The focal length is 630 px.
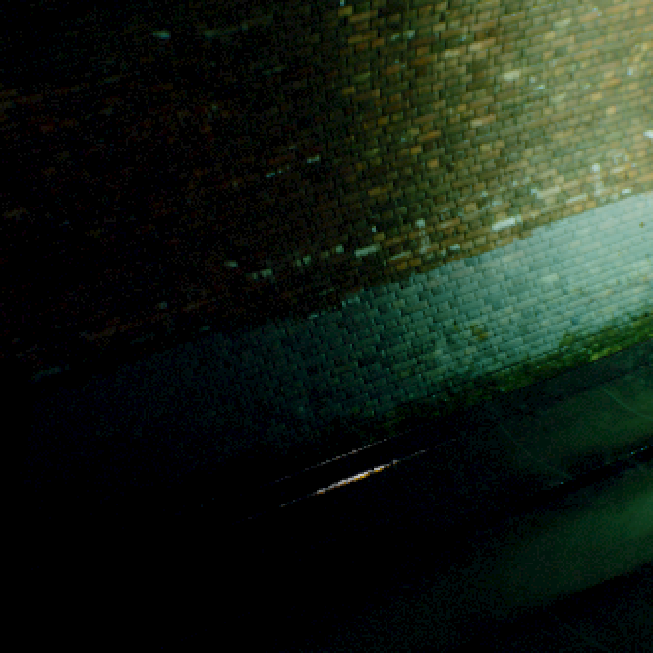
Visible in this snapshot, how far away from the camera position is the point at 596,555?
14.1 feet

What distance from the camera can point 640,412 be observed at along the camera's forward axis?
6.41m

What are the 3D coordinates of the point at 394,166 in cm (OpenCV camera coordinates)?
(72, -165, 664)

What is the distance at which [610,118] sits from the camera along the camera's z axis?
7130mm

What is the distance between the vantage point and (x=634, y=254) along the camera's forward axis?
7278mm

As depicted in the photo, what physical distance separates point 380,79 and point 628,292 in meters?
3.74

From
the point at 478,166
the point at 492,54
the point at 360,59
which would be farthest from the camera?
the point at 478,166

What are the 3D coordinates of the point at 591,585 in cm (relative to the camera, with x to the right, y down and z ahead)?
(172, 169, 395)

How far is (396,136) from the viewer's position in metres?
6.54

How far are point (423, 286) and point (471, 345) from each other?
85 centimetres

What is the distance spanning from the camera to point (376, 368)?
6.74m

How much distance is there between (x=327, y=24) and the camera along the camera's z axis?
5617 mm

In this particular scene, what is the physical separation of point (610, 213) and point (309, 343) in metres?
3.79

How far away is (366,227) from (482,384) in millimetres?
2154

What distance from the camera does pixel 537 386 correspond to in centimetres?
693

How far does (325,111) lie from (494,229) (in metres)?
2.25

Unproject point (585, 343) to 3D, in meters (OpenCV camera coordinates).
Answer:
(2.98, 0.20, 7.15)

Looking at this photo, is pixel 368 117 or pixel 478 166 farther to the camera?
pixel 478 166

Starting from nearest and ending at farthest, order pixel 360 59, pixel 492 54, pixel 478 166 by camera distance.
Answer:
pixel 360 59 → pixel 492 54 → pixel 478 166

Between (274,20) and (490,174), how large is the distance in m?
2.83

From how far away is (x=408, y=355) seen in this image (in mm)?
6798

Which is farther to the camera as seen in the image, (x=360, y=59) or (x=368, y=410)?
(x=368, y=410)
